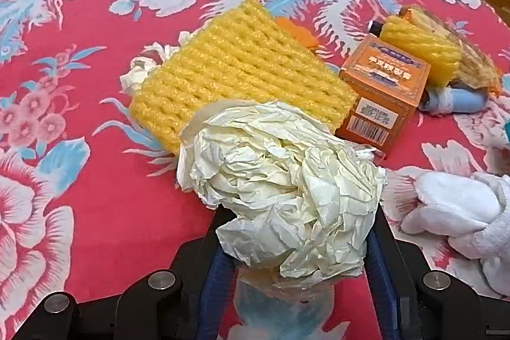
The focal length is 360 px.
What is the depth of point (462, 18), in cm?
37.4
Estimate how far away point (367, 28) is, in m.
0.310
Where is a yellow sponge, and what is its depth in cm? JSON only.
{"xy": [444, 55], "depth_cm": 20.5}
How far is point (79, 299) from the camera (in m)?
0.122
